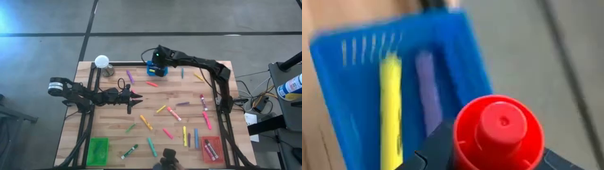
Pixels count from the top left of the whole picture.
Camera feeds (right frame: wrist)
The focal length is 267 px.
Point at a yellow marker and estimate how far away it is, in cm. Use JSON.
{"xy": [390, 116], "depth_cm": 21.3}
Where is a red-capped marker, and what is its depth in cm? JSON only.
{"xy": [499, 137], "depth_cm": 6.1}
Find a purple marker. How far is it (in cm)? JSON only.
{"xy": [428, 92], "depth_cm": 23.0}
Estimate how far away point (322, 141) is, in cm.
20.4
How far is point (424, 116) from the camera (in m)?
0.232
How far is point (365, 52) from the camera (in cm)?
19.8
